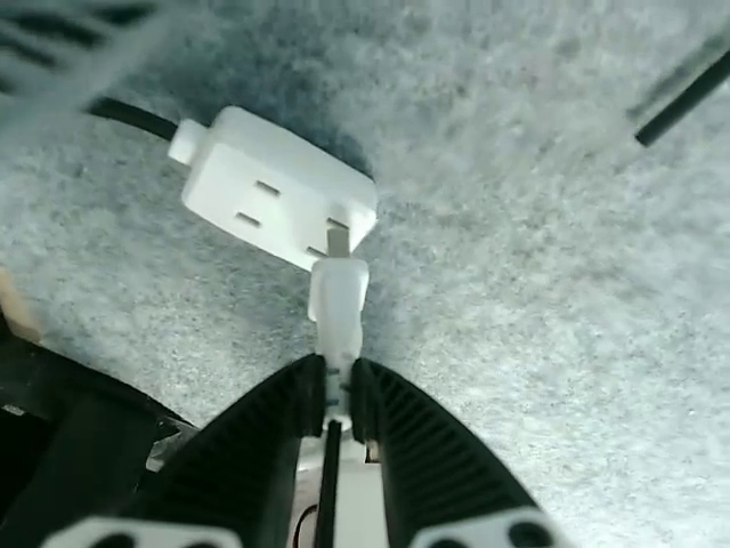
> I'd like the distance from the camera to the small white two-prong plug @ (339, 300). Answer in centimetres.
13 centimetres
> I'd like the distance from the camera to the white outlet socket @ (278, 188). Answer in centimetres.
14 centimetres
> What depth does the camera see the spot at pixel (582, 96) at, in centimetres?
14 centimetres
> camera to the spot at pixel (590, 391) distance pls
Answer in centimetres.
22 centimetres
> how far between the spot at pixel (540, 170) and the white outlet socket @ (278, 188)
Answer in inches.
3 inches
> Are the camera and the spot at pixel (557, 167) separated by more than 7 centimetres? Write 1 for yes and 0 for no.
1
